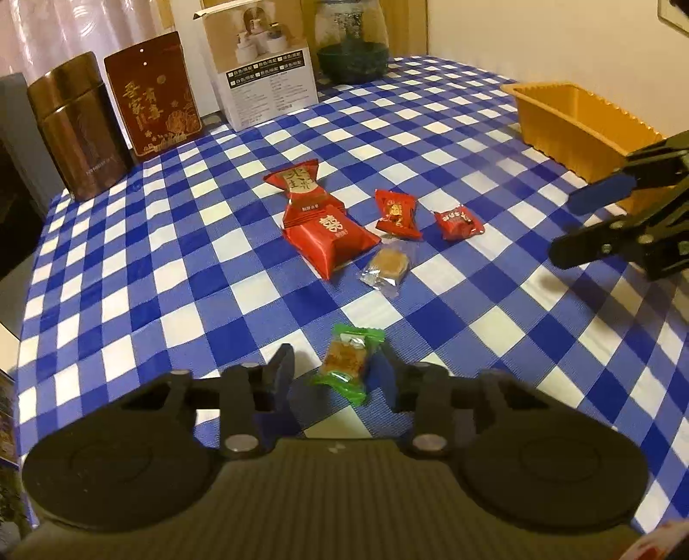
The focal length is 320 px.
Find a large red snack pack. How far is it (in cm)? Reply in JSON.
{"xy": [326, 238], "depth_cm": 20.0}
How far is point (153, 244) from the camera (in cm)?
25.6
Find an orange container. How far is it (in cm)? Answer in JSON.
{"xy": [565, 121], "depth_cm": 23.1}
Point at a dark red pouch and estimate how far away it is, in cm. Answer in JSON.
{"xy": [398, 206], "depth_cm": 23.3}
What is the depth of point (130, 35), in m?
0.77
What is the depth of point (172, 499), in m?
0.04
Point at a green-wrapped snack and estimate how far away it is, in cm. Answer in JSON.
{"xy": [343, 368], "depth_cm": 15.2}
